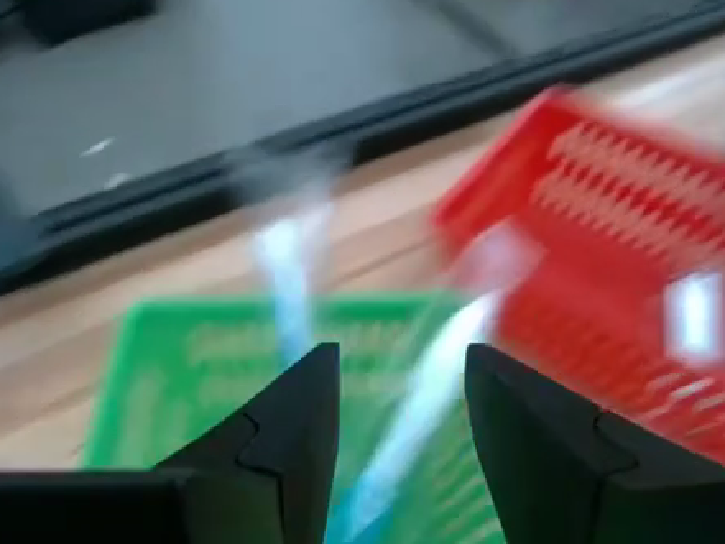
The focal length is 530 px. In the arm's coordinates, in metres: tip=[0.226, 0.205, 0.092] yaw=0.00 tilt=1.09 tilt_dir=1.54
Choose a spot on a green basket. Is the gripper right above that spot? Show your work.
Green basket: at (183, 365)
Going straight down, the gripper lands at: (374, 520)
Error right in the picture ≈ -0.067 m
Error up in the picture ≈ 0.041 m
Picture right, in the arm's axes = (cos(yaw), sin(yaw)) = (cos(0.00), sin(0.00)) = (1.000, 0.000)
Picture up, in the arm's axes = (-sin(yaw), cos(yaw)) = (0.000, 1.000)
Move = error right × picture right + error up × picture up = -0.067 × (1.000, 0.000) + 0.041 × (0.000, 1.000) = (-0.067, 0.041) m
Target = tip + move = (0.226, 0.205) + (-0.067, 0.041) = (0.159, 0.246) m
Length of the move = √((-0.067)² + 0.041²) = 0.079 m
Lined up (within 0.02 m)? 0.079 ≥ 0.02, so no
